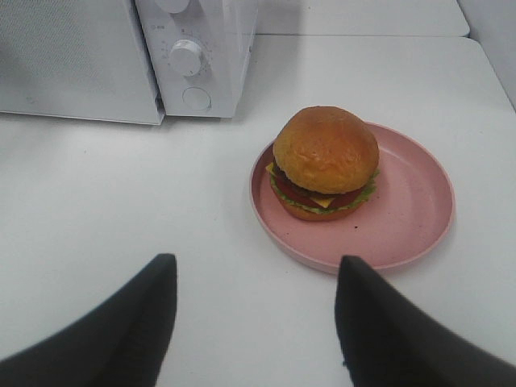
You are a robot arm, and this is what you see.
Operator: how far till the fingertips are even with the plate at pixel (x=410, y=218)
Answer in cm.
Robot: 26.6 cm.
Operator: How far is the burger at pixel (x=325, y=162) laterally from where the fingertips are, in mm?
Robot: Right: 60 mm.
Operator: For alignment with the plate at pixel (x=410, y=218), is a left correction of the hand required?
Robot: No.
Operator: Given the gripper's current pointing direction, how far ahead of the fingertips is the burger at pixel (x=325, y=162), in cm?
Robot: 24.3 cm.
